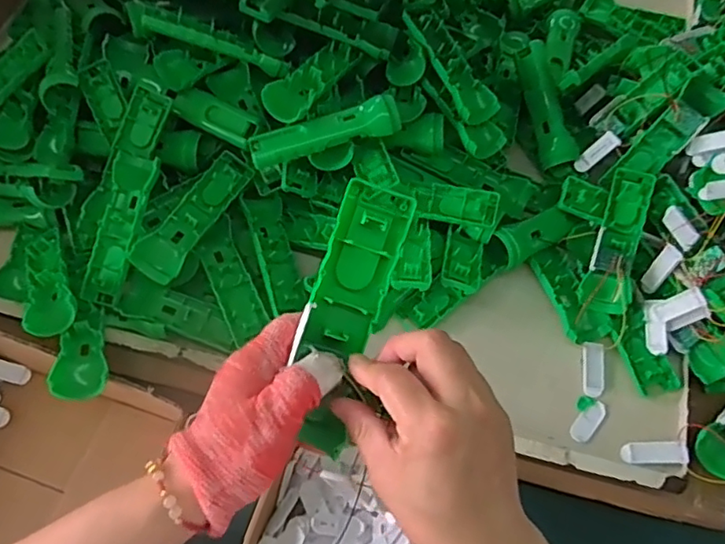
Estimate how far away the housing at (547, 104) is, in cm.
72.2
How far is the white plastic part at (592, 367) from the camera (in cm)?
62.2
